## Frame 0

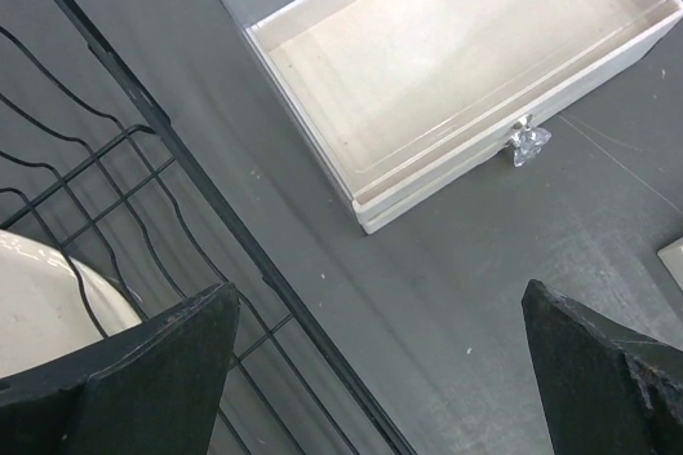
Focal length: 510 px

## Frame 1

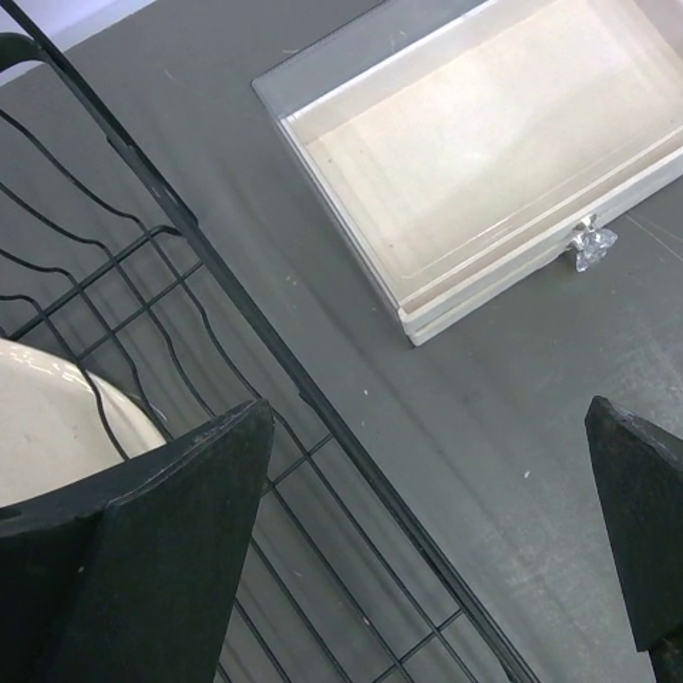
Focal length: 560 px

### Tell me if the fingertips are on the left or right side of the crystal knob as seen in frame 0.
left

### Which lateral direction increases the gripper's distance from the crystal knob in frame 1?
left

